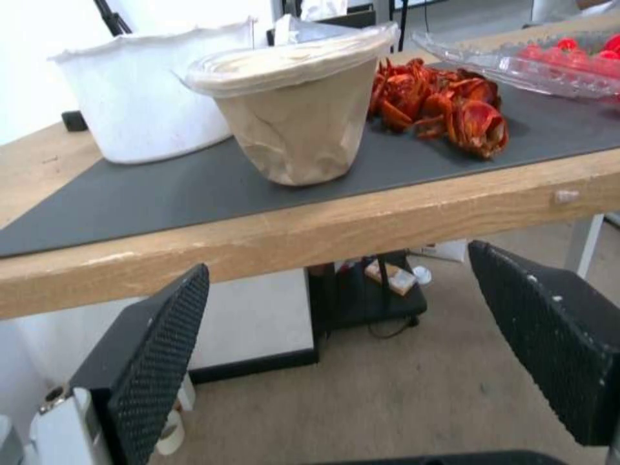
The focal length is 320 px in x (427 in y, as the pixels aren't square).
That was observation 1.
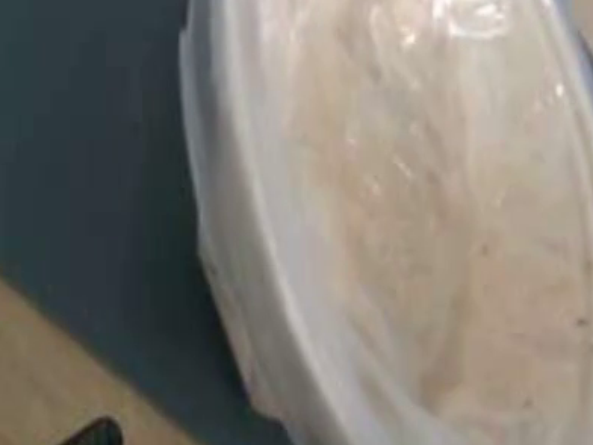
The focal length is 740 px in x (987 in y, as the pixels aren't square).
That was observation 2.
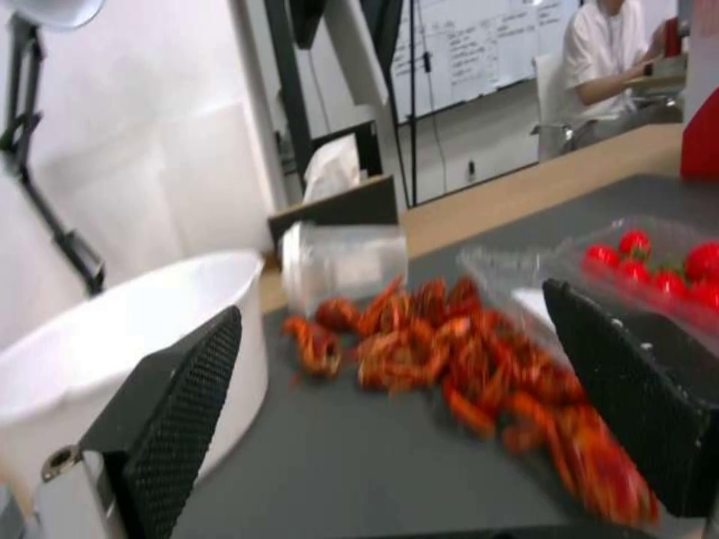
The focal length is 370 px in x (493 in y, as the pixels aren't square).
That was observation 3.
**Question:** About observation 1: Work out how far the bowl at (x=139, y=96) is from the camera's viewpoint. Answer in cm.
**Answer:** Its depth is about 29.3 cm.

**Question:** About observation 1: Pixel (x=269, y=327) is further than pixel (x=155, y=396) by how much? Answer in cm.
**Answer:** by 98.5 cm

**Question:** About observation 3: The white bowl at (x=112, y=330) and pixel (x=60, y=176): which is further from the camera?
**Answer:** The farther one is pixel (x=60, y=176).

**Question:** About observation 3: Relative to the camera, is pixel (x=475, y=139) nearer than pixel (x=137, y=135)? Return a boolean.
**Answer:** false

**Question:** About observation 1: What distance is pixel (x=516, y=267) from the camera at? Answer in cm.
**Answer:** Somewhere near 8.9 cm.

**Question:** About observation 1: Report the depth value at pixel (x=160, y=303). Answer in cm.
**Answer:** 9.3 cm, roughly.

